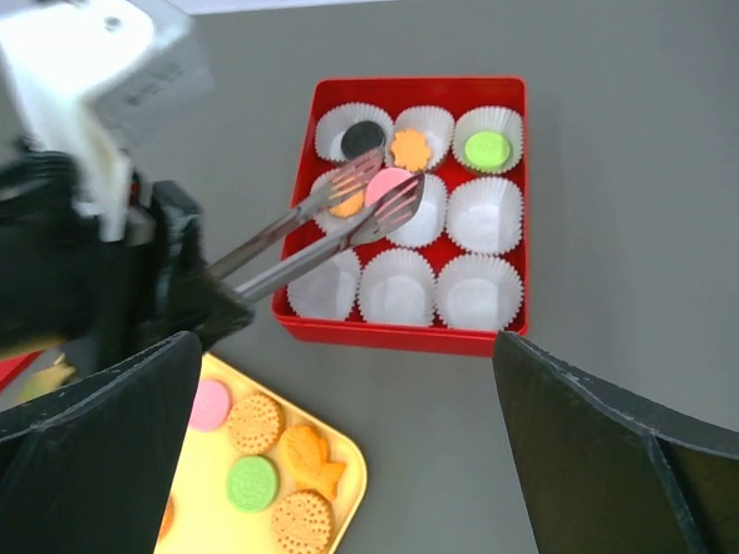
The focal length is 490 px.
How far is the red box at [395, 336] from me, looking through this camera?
39.0cm
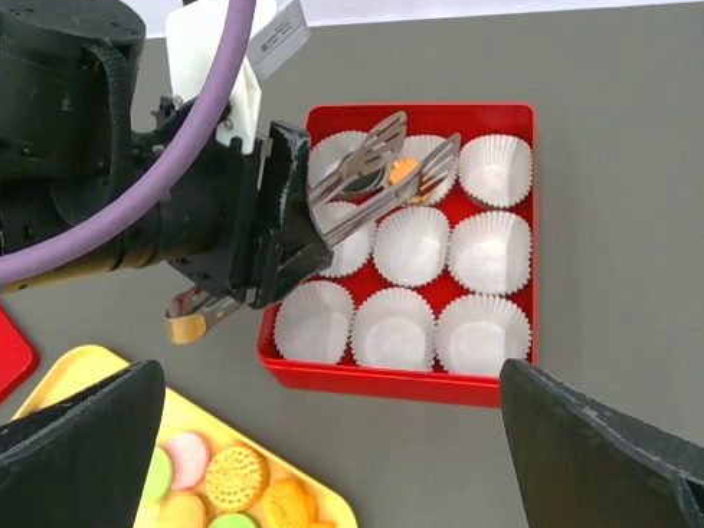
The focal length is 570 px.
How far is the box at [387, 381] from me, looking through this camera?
40.2cm
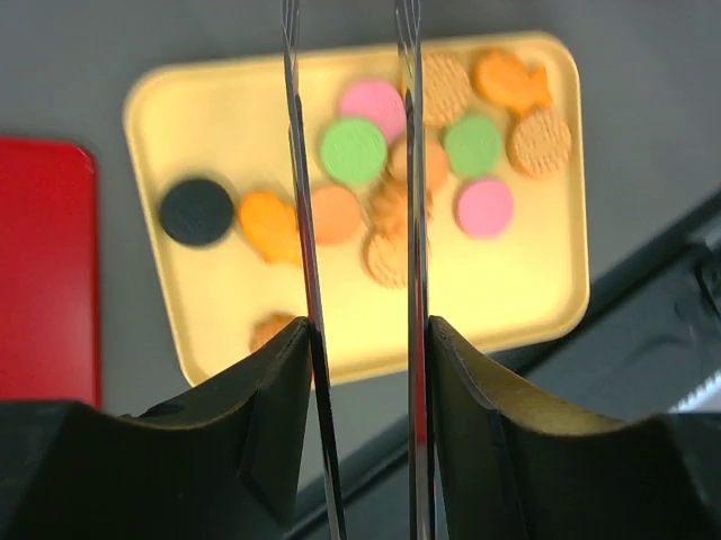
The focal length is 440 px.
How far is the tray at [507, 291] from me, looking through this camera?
34.2cm
